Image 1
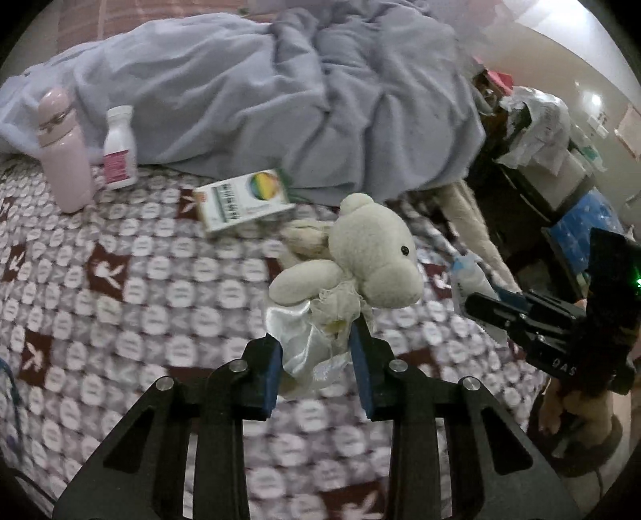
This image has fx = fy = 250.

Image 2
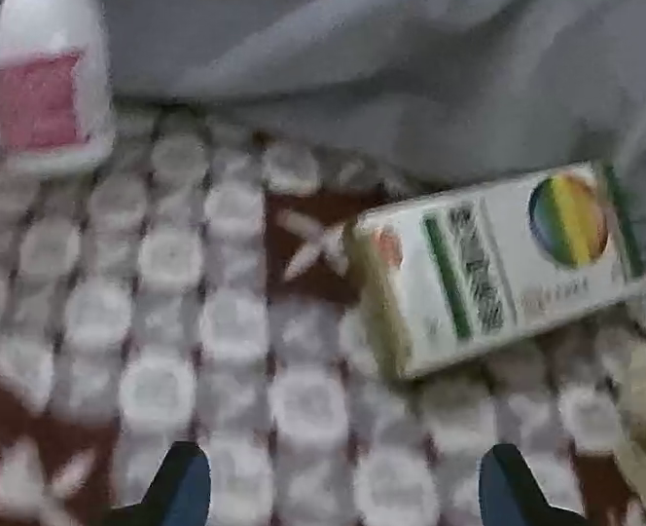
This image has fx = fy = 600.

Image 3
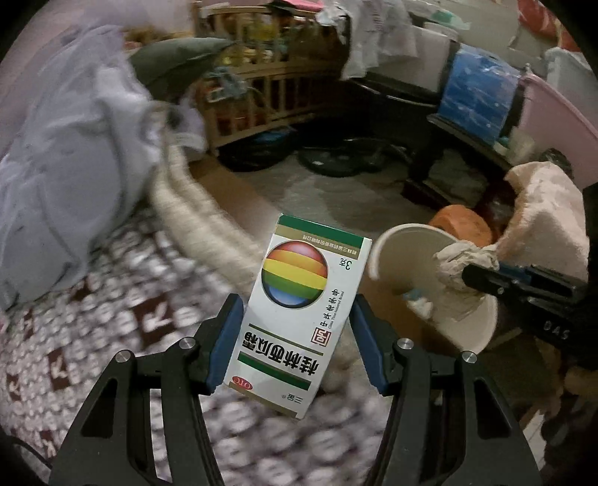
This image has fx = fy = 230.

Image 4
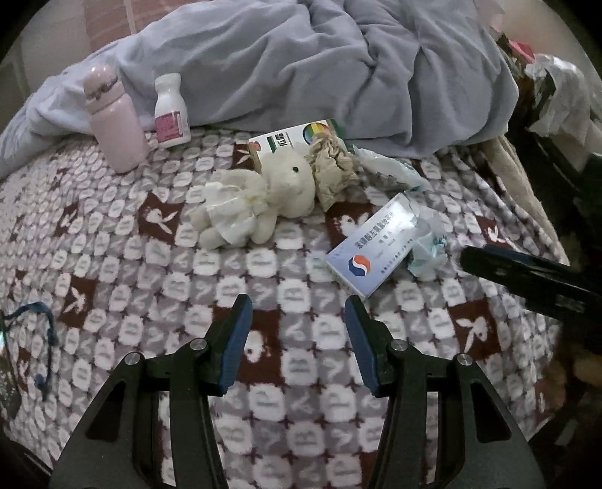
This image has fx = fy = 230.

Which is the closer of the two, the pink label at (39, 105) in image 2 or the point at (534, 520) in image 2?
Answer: The point at (534, 520) in image 2.
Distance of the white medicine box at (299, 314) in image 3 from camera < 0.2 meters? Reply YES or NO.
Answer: YES.
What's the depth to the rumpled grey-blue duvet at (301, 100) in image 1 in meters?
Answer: 0.224 meters.
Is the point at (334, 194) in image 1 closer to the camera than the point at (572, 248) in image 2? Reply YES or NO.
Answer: NO.
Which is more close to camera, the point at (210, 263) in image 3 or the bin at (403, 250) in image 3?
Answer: The point at (210, 263) in image 3.
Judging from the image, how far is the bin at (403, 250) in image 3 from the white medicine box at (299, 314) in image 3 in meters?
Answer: 0.380 meters.
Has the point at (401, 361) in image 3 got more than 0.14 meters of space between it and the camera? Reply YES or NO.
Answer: NO.
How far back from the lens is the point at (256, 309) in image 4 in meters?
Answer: 0.167 meters.
